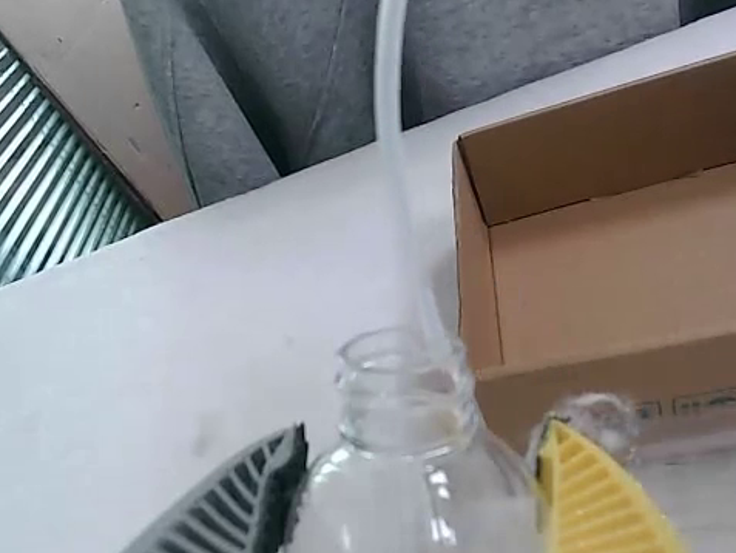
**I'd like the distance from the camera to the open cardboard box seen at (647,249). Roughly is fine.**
31 centimeters

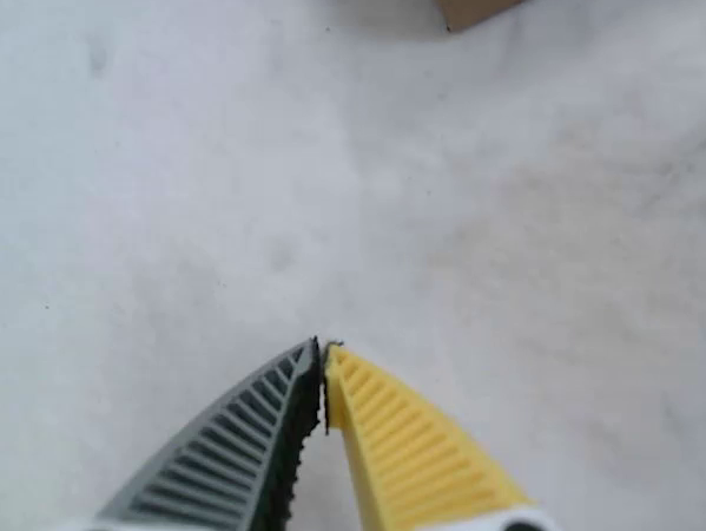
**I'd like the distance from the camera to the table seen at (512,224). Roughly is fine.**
16 centimeters

